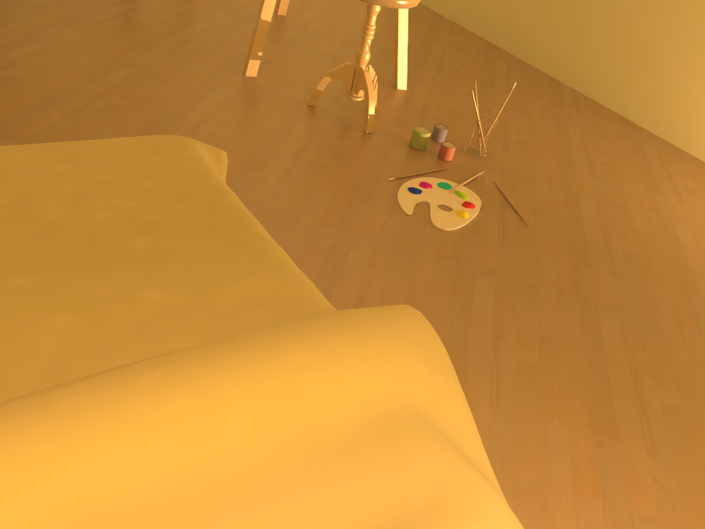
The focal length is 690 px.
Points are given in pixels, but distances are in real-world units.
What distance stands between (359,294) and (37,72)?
165 centimetres

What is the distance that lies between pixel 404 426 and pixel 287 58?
107 inches

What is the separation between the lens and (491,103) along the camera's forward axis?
11.4ft

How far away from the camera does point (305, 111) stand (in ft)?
9.51

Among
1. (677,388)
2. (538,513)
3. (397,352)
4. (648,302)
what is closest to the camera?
(397,352)

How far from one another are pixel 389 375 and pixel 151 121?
72.1 inches

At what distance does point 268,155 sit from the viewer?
2498mm

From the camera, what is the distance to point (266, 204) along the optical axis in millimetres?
2221

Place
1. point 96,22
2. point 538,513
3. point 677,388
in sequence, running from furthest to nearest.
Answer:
point 96,22 > point 677,388 > point 538,513

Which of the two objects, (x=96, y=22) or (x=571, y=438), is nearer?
(x=571, y=438)

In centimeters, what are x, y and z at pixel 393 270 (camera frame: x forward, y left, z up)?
(206, -12, -2)

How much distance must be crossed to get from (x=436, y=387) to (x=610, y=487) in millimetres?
707

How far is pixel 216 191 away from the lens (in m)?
1.38

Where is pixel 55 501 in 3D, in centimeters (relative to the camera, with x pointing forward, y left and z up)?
(76, 32, -26)

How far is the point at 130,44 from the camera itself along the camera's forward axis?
311 cm

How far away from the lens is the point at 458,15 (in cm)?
462

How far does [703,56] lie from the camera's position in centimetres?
333

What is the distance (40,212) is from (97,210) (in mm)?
93

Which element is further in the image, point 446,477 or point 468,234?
point 468,234

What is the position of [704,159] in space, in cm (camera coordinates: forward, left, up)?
(342, -176, 53)

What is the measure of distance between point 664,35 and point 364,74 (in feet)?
5.63

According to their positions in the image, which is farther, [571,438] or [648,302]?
[648,302]

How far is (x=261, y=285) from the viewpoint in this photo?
1.17 m
